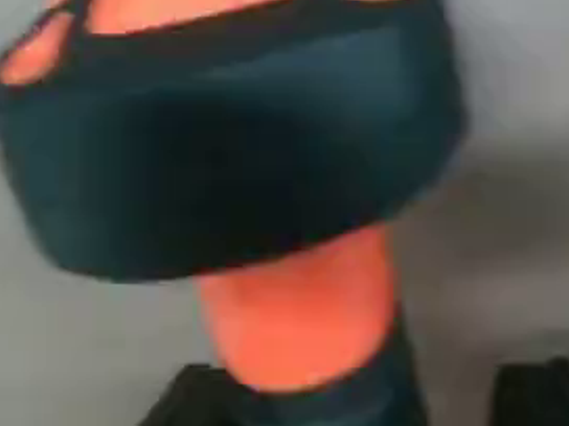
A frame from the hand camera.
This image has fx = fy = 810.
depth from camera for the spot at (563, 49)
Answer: 17.8 cm.
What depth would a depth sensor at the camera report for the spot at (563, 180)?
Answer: 18.5 cm.
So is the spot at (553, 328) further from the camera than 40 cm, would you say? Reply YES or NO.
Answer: NO.
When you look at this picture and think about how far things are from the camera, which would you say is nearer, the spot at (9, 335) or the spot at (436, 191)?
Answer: The spot at (436, 191).
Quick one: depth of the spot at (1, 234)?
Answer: 21.5 cm.
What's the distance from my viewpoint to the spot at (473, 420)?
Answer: 20.4 cm.
